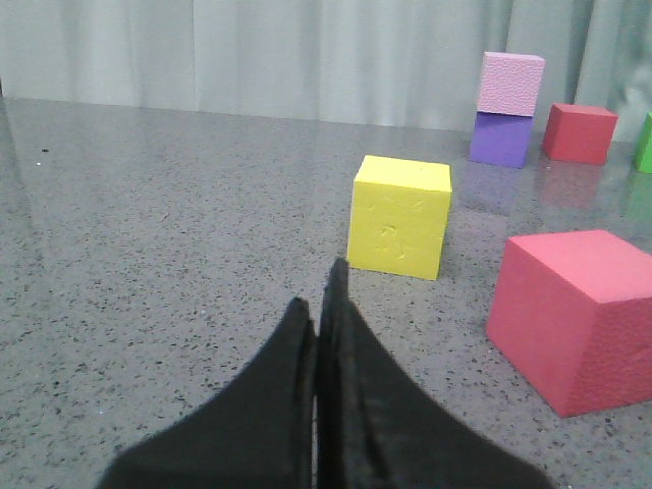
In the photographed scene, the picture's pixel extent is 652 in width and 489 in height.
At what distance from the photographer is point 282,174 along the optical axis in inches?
19.81

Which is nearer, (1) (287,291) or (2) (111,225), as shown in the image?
(1) (287,291)

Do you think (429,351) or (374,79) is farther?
(374,79)

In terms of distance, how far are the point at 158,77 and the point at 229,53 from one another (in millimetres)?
113

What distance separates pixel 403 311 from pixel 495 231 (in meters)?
0.153

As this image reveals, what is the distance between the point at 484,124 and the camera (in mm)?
570

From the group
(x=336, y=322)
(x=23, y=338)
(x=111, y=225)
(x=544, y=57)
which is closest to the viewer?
(x=336, y=322)

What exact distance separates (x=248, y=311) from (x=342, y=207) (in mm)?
176

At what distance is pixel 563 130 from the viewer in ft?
1.979

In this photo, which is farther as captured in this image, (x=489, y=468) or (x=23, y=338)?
(x=23, y=338)

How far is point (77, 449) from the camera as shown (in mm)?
189

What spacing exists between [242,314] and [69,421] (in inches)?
3.86

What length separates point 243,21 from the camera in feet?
2.306

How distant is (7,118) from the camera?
2.100ft

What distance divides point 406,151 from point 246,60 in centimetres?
27.9

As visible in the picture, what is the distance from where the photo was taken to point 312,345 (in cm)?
11.2

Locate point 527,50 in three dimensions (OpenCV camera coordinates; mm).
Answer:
(274, -235, 690)

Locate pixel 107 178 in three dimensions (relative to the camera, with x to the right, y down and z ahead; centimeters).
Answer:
(-20.2, -4.0, 46.2)

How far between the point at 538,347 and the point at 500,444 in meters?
0.051

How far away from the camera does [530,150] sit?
656 mm

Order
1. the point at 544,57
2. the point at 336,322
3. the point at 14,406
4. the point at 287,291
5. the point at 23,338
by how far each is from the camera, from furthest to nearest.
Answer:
the point at 544,57 > the point at 287,291 > the point at 23,338 > the point at 14,406 > the point at 336,322

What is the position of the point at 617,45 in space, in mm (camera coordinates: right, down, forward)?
(402, -244, 695)

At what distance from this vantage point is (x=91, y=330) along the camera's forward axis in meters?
0.254
